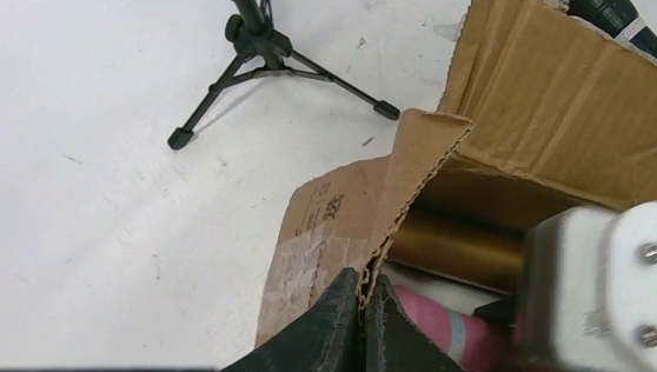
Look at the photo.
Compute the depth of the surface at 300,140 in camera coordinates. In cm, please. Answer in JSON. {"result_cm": 44.8}
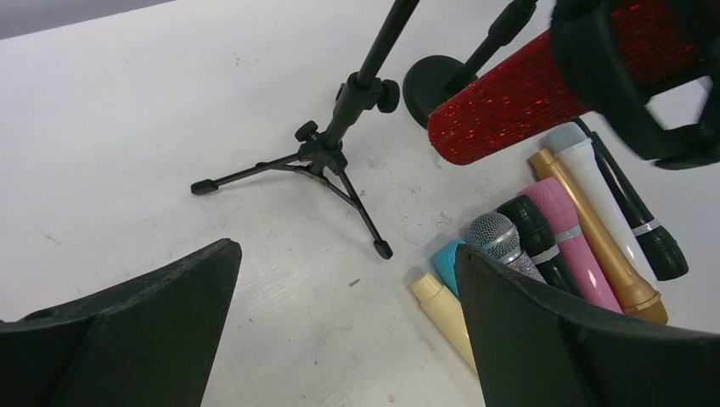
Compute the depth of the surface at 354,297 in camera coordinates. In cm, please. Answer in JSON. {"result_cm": 35.2}
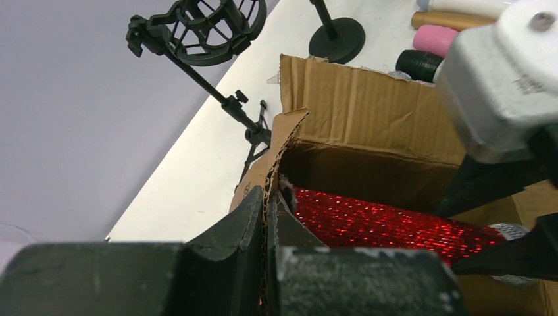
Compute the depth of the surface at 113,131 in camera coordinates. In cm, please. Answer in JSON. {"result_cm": 56.9}
